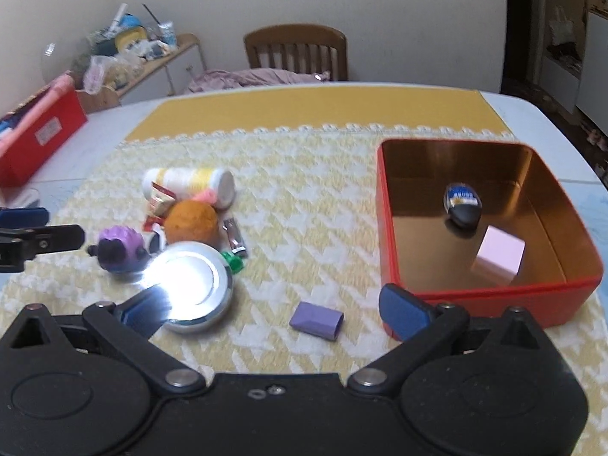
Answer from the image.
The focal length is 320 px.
### For my lab report, what is the width of the purple block at pixel 316,320? Answer in a sentence.
The purple block at pixel 316,320 measures 2.4 cm across.

### How far is the pink block at pixel 500,256 away from the purple block at pixel 316,320? Answer in a sentence.
The distance from the pink block at pixel 500,256 to the purple block at pixel 316,320 is 17.0 cm.

### Tell me the distance between the red box at pixel 36,140 and the red tin at pixel 494,296. Answer in a sentence.
Going straight from the red box to the red tin covers 83.4 cm.

### Quick one: depth of the purple block at pixel 316,320? Answer in a sentence.
The purple block at pixel 316,320 is at a depth of 22.6 cm.

